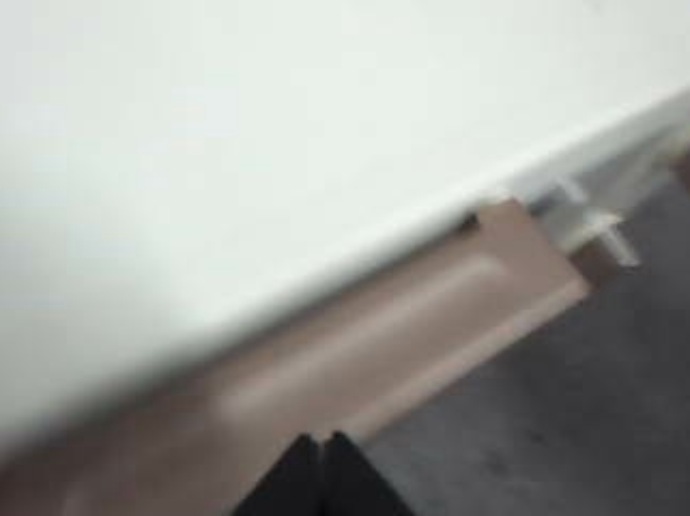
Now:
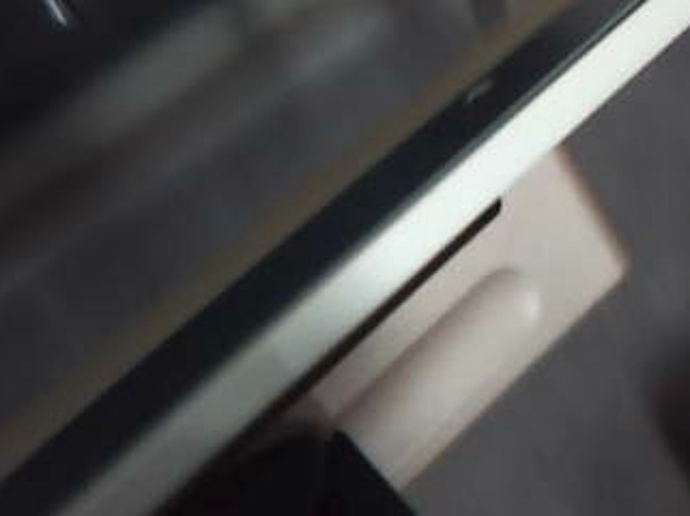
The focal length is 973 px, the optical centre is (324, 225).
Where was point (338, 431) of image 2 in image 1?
on the gripper
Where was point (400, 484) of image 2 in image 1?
on the gripper
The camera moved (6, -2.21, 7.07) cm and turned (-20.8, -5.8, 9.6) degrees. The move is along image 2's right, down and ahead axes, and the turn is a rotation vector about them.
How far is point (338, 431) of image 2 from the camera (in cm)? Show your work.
Match in image 1: it moves with the camera, so can't triangulate
Estimated depth ≈ 12.1 cm
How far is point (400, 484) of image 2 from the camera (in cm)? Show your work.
Match in image 1: it moves with the camera, so can't triangulate
Estimated depth ≈ 13.1 cm
